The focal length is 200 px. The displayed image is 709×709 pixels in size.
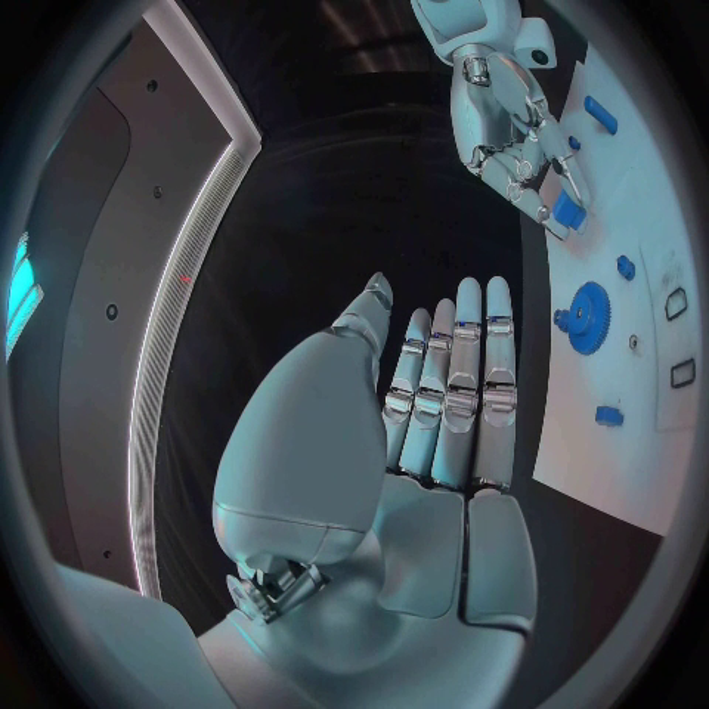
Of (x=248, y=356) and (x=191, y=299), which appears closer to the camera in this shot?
(x=248, y=356)

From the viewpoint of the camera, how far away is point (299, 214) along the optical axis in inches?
28.11

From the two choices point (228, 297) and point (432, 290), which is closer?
point (432, 290)

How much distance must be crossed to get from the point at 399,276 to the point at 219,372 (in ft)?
2.264

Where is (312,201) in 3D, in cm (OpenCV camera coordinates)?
(-17.9, -49.2, 70.9)

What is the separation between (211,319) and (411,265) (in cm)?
80.9

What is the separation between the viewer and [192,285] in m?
0.828

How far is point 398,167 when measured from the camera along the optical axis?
62.0 centimetres

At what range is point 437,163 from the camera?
0.574 m

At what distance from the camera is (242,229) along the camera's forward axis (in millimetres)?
813

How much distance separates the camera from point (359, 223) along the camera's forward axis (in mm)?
619

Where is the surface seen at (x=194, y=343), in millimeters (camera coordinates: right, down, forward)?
(-736, -41, 733)

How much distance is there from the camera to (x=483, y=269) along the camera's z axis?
51.0 cm

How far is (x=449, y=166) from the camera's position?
0.557 metres

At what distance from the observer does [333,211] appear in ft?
2.180

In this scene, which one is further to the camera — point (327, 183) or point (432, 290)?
point (327, 183)

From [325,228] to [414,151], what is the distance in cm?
43.4

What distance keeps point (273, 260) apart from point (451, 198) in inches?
25.72

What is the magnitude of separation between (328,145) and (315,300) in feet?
2.257

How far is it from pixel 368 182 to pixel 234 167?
36.84 inches

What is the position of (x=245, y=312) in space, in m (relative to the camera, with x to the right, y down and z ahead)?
(-0.418, -0.128, 0.684)
